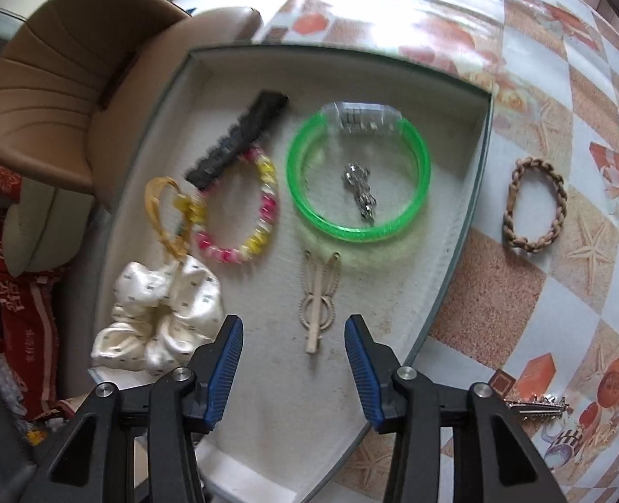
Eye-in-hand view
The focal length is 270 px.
viewer distance to the point at (203, 89): 17.9cm
the point at (415, 322) behind the point at (202, 358) (depth): 4.7cm
estimated depth of the point at (76, 195): 82.8cm
depth reading for the point at (85, 327): 105.5cm
depth of the point at (455, 158): 12.9cm
